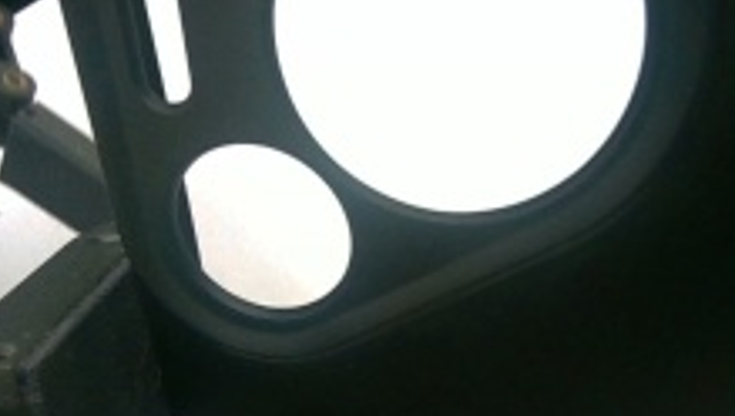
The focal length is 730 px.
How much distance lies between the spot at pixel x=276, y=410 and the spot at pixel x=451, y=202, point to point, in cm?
Roughly 19.9 cm in a straight line.
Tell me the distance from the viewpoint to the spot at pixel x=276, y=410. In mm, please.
Maybe 77 mm.
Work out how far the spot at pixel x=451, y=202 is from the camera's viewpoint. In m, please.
The camera is 0.270 m from the spot at pixel x=451, y=202.
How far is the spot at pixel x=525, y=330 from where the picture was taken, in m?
Roughly 0.071 m.
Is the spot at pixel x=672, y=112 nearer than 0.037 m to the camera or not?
no
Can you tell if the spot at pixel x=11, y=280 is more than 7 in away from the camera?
yes
